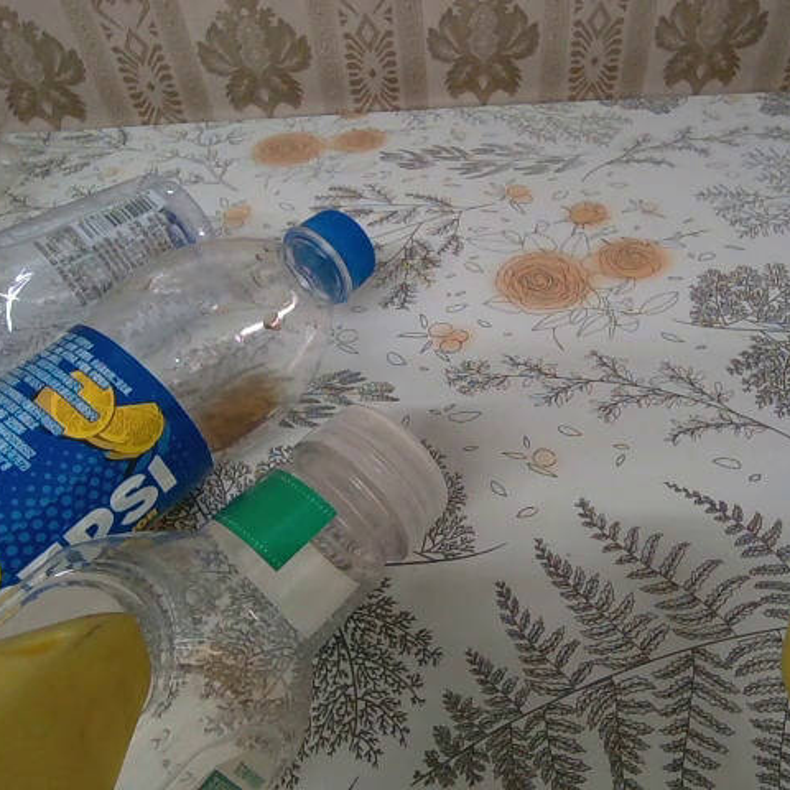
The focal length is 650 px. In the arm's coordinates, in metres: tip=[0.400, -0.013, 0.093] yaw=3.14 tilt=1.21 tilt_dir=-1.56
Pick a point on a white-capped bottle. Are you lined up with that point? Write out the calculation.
White-capped bottle: pixel (280, 543)
Spot straight below the gripper: (476, 779)
Gap right in the picture ≈ -0.040 m
Gap up in the picture ≈ 0.035 m
Picture right, in the arm's axes = (cos(yaw), sin(yaw)) = (cos(3.14), sin(3.14)) = (-1.000, 0.002)
Picture up, in the arm's axes = (-sin(yaw), cos(yaw)) = (-0.002, -1.000)
Move = gap right × picture right + gap up × picture up = -0.040 × (-1.000, 0.002) + 0.035 × (-0.002, -1.000) = (0.040, -0.035) m
Target = tip + move = (0.400, -0.013) + (0.040, -0.035) = (0.440, -0.048) m
Length of the move = √(0.040² + (-0.035)²) = 0.053 m
Lined up (within 0.02 m)? 0.053 ≥ 0.02, so no
